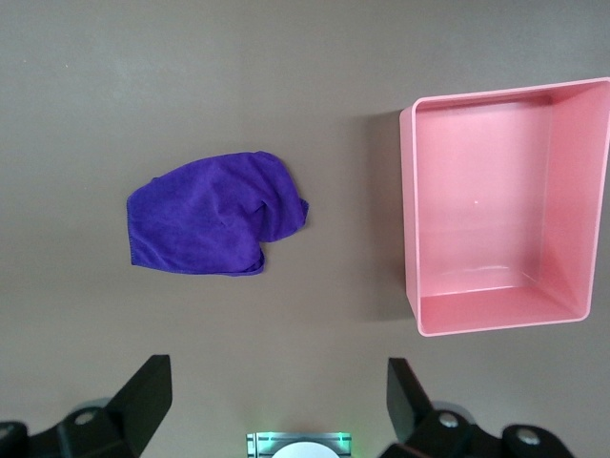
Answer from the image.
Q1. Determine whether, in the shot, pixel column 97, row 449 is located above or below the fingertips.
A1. Below.

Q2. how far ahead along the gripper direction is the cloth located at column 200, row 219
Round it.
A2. 42 centimetres.

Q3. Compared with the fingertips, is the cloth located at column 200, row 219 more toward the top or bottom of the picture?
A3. Top.

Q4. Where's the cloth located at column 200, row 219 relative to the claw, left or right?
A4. Left.

